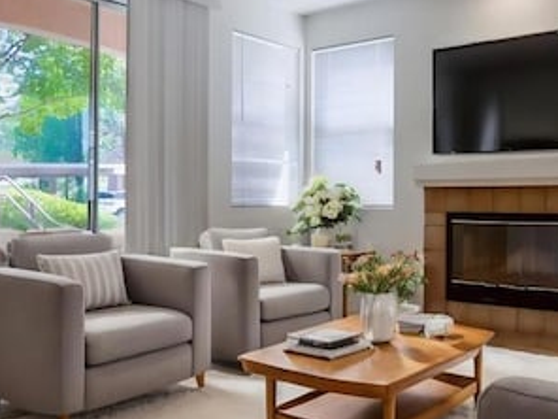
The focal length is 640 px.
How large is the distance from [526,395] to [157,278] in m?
2.42

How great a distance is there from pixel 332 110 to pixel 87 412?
3762 mm

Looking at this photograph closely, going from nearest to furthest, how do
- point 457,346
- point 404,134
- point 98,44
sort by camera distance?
point 457,346 < point 98,44 < point 404,134

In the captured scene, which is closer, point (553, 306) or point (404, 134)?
point (553, 306)

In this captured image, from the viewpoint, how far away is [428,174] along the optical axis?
5.12 m

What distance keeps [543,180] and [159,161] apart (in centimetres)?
278

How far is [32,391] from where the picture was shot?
2.81 meters

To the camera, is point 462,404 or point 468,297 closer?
point 462,404

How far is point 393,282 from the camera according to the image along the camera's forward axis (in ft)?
9.34

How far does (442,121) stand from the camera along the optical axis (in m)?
5.19

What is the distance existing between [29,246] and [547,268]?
11.5ft

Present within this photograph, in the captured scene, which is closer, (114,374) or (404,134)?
(114,374)

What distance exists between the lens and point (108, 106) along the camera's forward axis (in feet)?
15.0

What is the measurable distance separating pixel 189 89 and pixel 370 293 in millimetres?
2680

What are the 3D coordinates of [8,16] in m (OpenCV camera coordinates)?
(-1.68, -1.21, 4.07)

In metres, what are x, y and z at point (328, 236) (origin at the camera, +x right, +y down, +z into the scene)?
(0.43, 0.23, 5.40)

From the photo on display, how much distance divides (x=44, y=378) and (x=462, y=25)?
4024mm

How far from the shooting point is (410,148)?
5.42m

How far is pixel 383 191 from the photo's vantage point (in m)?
5.64

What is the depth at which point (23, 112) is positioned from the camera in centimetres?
416

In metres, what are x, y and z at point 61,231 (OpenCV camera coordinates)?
(-1.25, 0.12, 3.80)

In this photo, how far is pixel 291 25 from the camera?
19.6 ft

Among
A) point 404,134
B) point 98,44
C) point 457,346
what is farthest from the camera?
point 404,134
